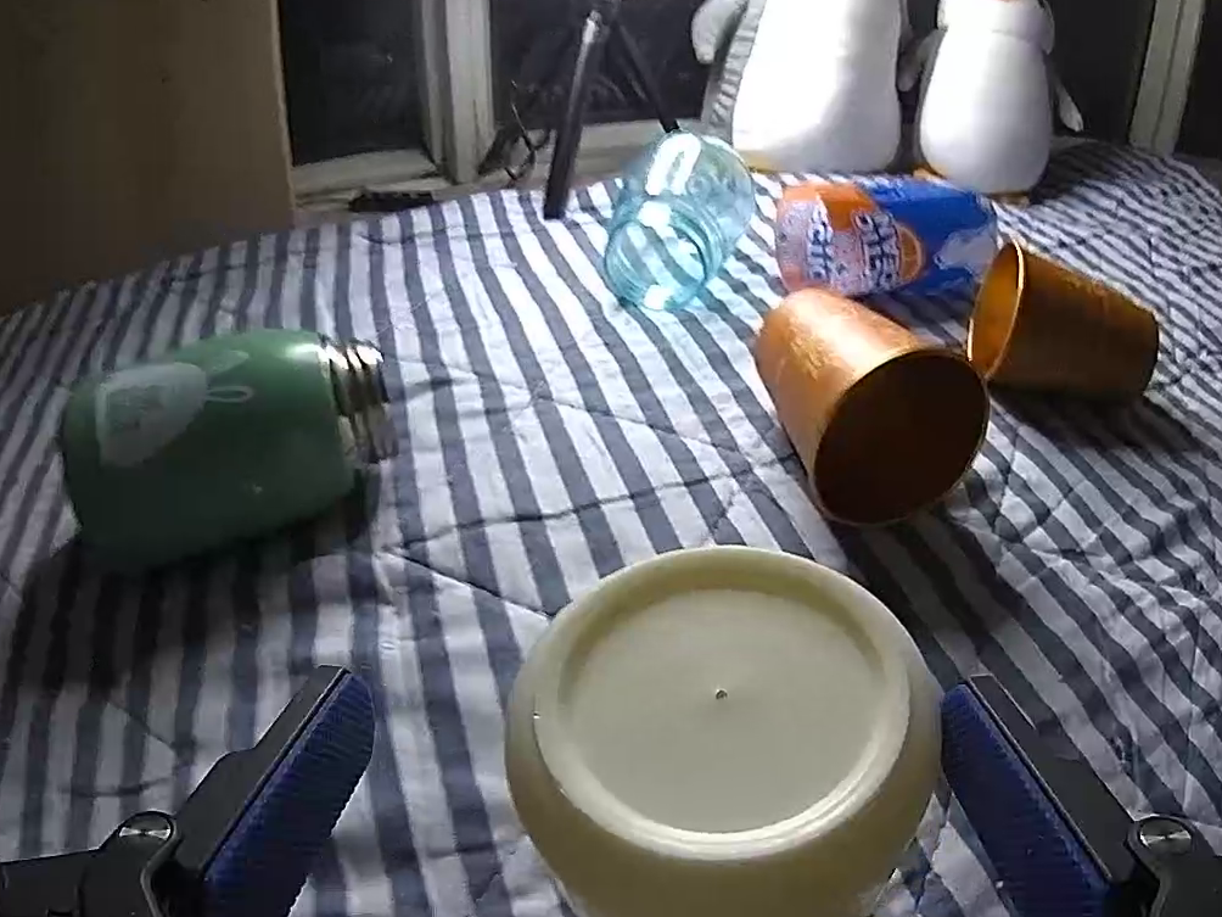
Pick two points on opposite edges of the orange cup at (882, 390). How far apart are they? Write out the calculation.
True span ≈ 6.8 cm
Edges: (788, 433), (962, 355)
Span in pixels = √((962 − 788)² + (433 − 355)²) = 191 px
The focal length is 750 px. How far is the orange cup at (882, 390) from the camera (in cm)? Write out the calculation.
Distance from the camera = focal length × true span ÷ span in pixels = 750 × 6.8 ÷ 191 = 26.7 cm
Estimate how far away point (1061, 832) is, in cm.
7.2
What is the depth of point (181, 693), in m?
0.20
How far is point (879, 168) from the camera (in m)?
0.60
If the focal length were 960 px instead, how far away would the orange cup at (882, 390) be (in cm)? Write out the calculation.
Distance from the camera = focal length × true span ÷ span in pixels = 960 × 6.8 ÷ 191 = 34.2 cm
